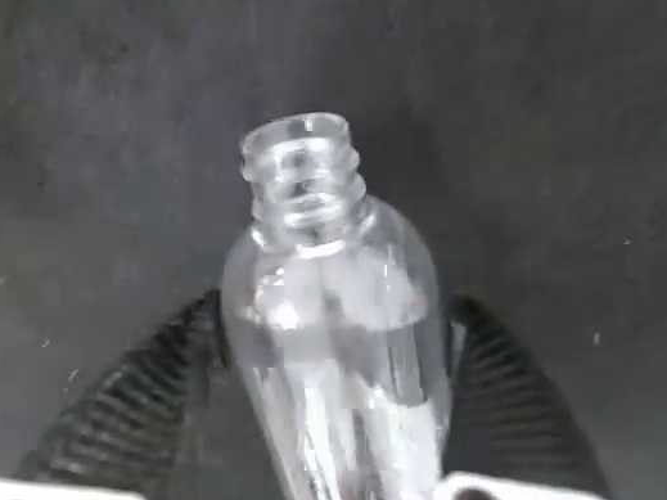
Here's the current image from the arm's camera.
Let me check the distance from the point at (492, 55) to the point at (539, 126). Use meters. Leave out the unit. 0.017
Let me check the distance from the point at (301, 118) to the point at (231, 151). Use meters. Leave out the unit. 0.017
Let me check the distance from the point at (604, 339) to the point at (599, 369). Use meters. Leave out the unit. 0.009
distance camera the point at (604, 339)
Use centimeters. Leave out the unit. 14.0
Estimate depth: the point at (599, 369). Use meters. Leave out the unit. 0.145
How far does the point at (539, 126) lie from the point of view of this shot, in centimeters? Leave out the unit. 11.5
